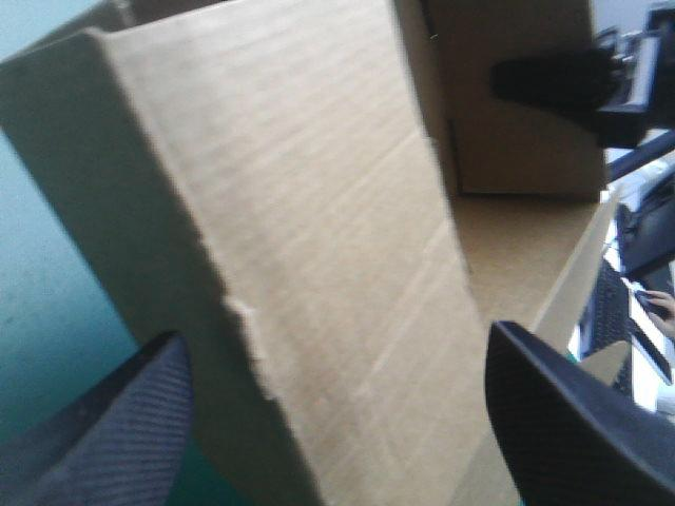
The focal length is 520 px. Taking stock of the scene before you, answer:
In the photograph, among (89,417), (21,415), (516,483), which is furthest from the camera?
(21,415)

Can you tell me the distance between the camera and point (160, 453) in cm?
10.1

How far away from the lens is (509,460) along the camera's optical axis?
0.352 ft

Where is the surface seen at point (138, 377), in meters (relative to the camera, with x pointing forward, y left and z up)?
(0.093, 0.034, -0.027)

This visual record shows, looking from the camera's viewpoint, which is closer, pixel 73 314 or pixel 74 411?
pixel 74 411

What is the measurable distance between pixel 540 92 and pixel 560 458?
0.327m

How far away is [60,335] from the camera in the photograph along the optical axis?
35.1 cm

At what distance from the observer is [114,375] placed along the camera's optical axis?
0.095 meters

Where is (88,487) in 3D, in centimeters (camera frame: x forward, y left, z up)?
(7.3, 3.4, -3.6)

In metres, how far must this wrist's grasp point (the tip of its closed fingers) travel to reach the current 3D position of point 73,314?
0.304

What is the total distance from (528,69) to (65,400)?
37.8 centimetres

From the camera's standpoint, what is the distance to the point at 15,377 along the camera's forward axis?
321 mm

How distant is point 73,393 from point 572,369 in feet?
1.086

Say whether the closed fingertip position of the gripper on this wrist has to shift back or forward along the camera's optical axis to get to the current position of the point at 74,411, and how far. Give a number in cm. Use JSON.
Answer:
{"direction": "back", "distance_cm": 3.7}

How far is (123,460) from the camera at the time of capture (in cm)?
8.5

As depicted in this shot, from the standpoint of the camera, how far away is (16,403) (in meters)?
0.315

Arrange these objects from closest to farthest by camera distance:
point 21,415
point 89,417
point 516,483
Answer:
point 89,417 < point 516,483 < point 21,415

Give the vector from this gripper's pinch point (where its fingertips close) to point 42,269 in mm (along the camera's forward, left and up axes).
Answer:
(246, 203, 2)

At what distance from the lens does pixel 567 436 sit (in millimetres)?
83

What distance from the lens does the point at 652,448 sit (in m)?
0.070

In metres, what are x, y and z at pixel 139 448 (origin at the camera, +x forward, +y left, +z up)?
(0.092, 0.034, -0.039)

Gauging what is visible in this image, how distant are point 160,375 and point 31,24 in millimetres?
481

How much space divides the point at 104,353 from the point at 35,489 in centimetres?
33.0

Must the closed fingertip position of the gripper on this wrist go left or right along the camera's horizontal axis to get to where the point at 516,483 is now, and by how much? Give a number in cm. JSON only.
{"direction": "right", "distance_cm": 3.5}

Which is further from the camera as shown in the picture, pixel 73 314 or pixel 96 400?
pixel 73 314

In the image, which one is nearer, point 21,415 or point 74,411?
point 74,411
